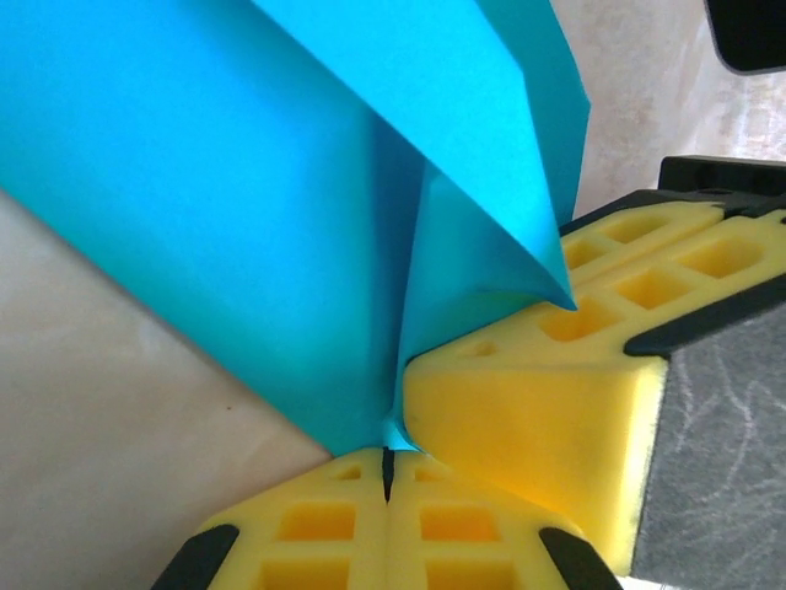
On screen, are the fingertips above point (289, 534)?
yes
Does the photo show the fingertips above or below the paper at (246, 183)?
below
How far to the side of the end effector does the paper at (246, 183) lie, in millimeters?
left: 20 mm
